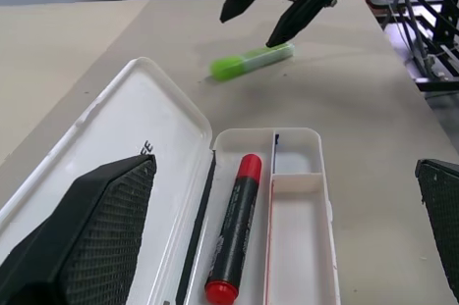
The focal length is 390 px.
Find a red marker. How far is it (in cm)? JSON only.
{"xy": [220, 286], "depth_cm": 21.4}
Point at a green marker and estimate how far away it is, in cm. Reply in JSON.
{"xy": [227, 68], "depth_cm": 44.5}
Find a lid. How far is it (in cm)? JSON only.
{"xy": [142, 114], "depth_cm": 27.7}
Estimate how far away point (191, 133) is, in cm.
32.3
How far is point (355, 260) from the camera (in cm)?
23.4
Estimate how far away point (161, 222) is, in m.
0.25
